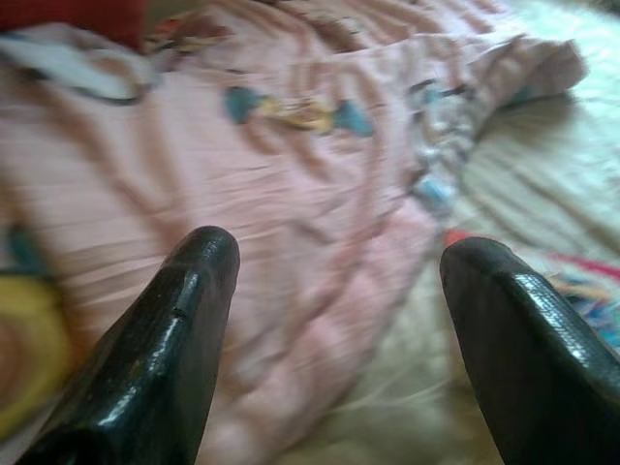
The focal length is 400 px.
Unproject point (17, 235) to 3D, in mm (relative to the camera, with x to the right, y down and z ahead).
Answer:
(-145, 2, 194)

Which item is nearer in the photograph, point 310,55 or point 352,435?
point 352,435

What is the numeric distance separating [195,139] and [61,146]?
91mm

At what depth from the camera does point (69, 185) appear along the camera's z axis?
217 mm

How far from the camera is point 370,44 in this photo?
0.593 metres

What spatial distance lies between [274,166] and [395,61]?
0.826 feet

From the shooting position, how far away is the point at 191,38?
59.1cm

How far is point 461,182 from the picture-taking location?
0.445 metres

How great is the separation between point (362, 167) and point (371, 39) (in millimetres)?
370

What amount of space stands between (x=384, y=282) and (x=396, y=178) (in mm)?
112

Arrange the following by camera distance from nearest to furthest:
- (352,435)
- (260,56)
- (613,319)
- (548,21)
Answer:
(352,435) < (613,319) < (260,56) < (548,21)

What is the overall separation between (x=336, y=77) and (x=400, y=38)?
1.088ft

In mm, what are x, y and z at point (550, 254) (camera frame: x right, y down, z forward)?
(238, 22, 386)

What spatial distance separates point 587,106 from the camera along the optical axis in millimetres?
664

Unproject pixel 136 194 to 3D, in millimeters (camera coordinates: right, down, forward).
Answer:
(-104, -23, 233)

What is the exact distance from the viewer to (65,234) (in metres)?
0.199

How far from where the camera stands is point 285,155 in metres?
0.334

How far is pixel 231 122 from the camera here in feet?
1.134

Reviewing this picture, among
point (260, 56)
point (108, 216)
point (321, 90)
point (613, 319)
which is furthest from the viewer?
point (260, 56)

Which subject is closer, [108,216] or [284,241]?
[108,216]

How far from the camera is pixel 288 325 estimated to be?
0.257 meters

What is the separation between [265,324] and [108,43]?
497 mm
